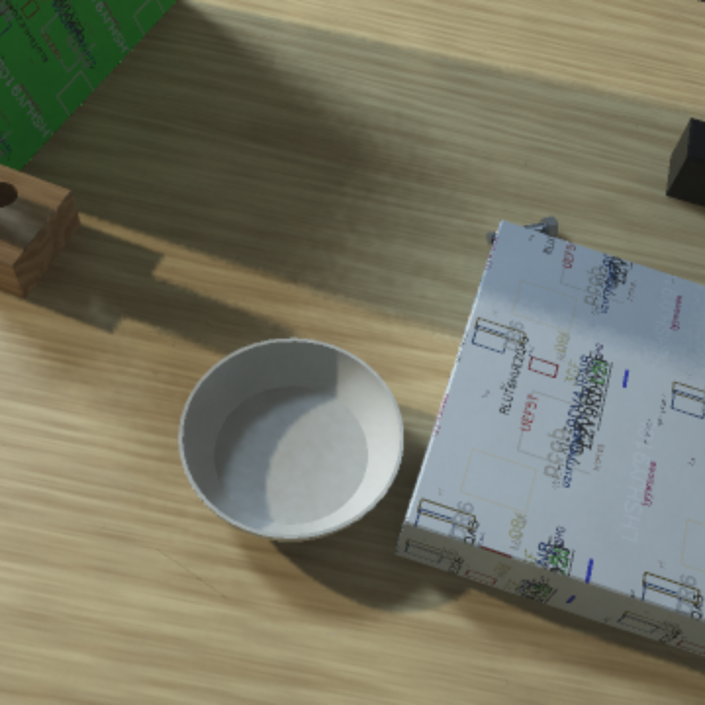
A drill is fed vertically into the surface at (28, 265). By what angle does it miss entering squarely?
89°
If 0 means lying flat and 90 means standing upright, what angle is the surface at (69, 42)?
64°
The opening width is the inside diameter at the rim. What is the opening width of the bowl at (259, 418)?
81 mm
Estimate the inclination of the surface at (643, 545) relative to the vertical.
90°
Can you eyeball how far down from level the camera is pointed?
58°
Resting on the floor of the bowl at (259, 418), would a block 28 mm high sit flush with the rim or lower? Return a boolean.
false
